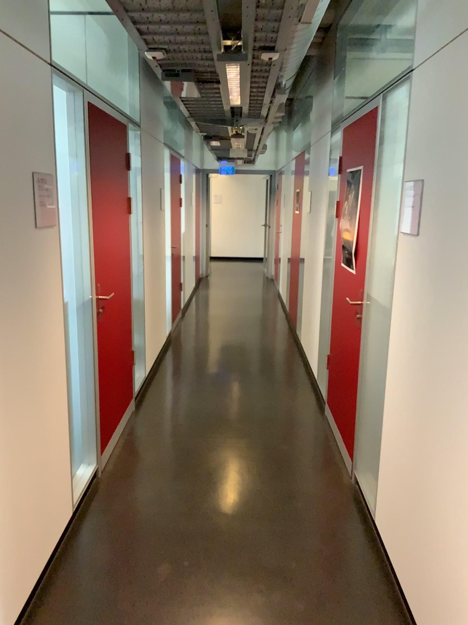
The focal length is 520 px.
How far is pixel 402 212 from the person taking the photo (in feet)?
7.09

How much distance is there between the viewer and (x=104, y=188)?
10.0ft

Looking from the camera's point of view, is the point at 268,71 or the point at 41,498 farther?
the point at 268,71

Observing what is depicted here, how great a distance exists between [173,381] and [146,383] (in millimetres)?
245

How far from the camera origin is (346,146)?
3.21 m

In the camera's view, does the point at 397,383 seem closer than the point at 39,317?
No

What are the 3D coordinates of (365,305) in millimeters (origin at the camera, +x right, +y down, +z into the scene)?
(751, -3, 2955)

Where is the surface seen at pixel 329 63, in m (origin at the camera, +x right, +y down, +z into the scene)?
(0.79, -1.99, 4.30)

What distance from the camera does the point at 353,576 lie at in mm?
2293

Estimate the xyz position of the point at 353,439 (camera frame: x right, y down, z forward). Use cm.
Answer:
(71, 79, 309)

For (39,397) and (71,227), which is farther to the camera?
(71,227)

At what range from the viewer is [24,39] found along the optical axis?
1.94 metres

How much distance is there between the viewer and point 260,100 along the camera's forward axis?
3477 millimetres

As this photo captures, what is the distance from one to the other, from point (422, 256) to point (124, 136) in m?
2.33

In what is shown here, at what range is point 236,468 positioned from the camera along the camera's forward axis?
318cm

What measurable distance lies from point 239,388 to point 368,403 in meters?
1.81

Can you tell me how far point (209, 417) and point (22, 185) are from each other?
246 cm

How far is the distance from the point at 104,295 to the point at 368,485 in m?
1.82

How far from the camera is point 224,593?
2.18 m

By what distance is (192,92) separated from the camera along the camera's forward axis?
3586 mm

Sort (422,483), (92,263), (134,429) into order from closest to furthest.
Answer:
(422,483) → (92,263) → (134,429)

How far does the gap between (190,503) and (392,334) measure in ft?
4.65

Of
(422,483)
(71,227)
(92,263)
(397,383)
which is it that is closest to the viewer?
(422,483)
